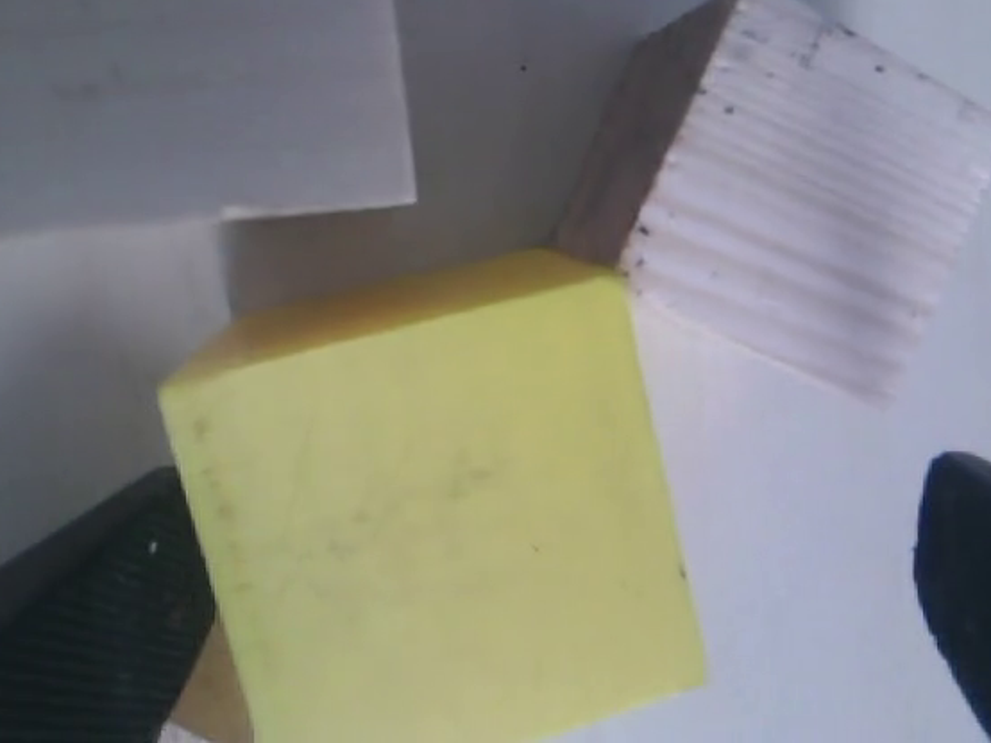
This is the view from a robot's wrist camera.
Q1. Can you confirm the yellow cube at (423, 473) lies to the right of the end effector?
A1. No

